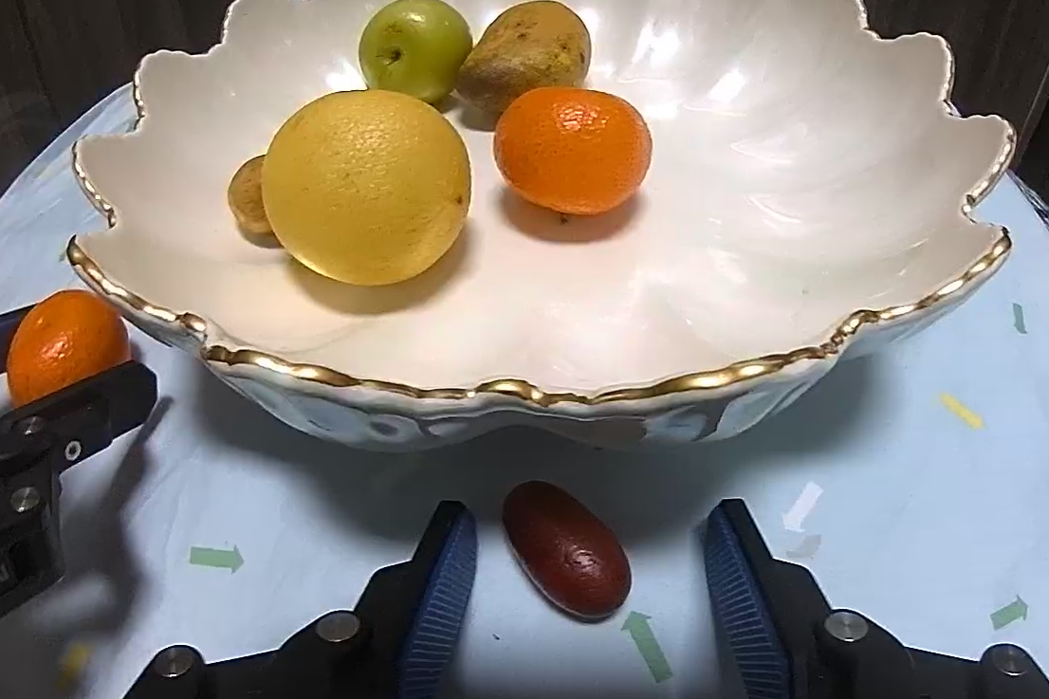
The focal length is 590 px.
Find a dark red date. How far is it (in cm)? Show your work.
Pixel: (568, 549)
Opposite edges: (531, 584), (598, 517)
Apparent size = sqrt((598 - 531)^2 + (584 - 517)^2) = 95 px
Physical size ≈ 1.9 cm
Distance from the camera = focal length * physical size / apparent size = 590 * 1.9 / 95 = 11.8 cm
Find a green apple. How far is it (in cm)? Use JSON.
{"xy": [416, 48], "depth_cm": 20.1}
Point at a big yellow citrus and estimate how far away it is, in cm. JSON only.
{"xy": [369, 186], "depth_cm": 12.6}
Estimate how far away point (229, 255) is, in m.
0.15
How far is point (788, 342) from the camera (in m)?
0.14
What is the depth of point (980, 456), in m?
0.14
